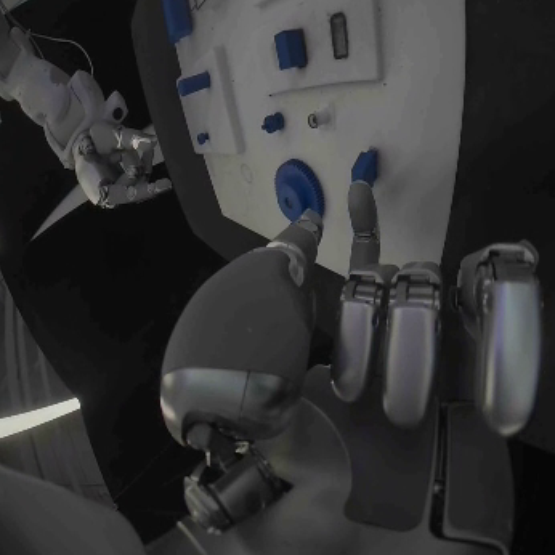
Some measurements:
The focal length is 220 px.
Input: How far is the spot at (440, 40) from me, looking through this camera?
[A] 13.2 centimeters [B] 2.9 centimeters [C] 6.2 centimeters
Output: [C] 6.2 centimeters
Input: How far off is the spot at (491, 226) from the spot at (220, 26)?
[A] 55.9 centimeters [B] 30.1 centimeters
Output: [B] 30.1 centimeters
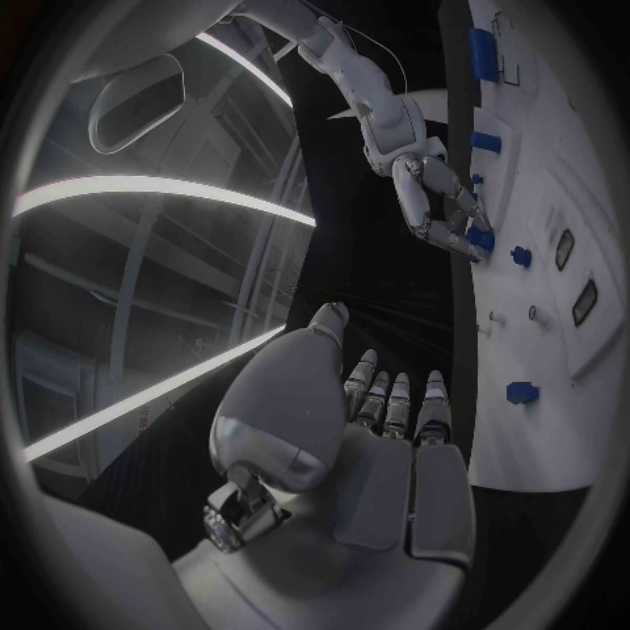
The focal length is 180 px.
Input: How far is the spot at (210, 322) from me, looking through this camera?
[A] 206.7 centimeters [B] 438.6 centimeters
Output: [A] 206.7 centimeters
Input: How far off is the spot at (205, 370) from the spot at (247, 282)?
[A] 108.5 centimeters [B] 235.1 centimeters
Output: [A] 108.5 centimeters
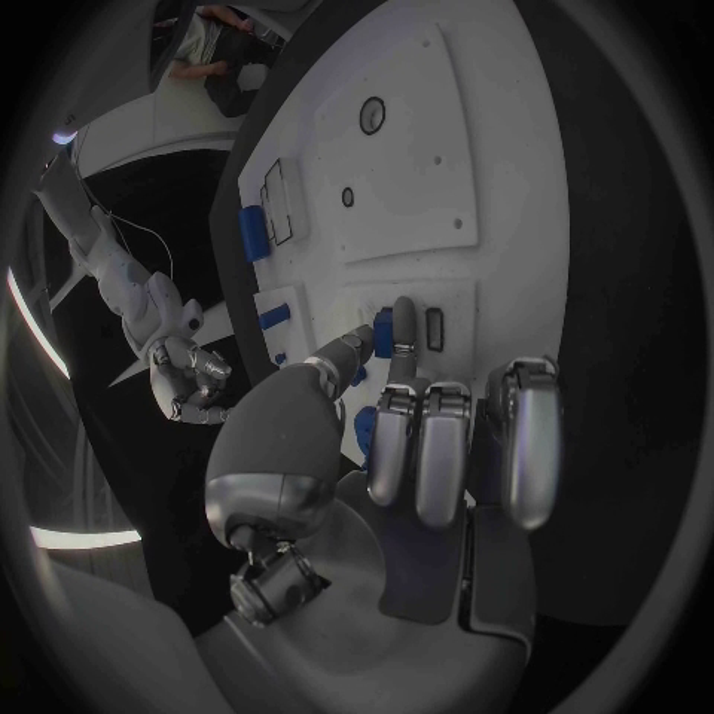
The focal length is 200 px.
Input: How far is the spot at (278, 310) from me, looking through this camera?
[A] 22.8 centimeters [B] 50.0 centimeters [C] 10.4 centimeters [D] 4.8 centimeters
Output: [A] 22.8 centimeters
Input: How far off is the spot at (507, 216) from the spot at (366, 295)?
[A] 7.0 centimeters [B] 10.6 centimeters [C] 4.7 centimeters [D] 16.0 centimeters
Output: [B] 10.6 centimeters
